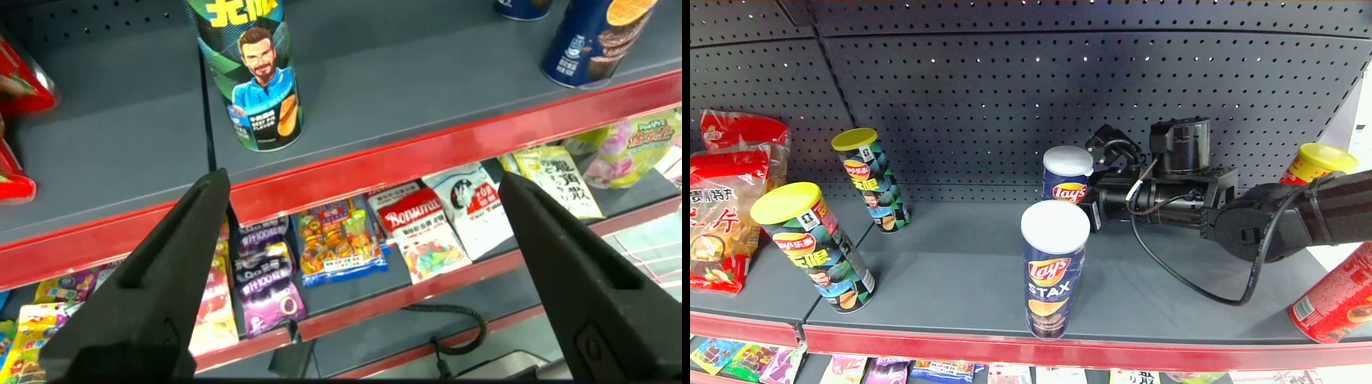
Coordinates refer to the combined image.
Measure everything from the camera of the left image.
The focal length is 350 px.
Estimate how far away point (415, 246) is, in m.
0.67
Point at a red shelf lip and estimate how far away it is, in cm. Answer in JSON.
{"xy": [351, 175], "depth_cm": 30.9}
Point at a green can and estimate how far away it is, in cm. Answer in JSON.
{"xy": [250, 73], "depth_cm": 24.7}
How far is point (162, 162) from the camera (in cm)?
30.8
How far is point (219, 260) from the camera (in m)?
0.65
